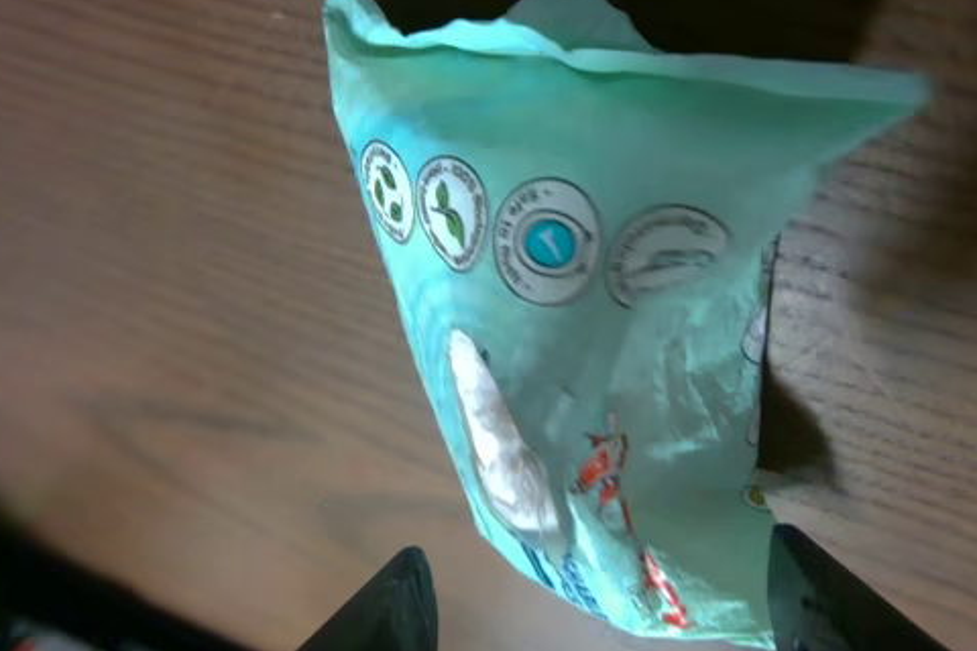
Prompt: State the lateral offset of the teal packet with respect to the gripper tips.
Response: 0.001 m to the right

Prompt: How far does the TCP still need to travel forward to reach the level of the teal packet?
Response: 0.007 m

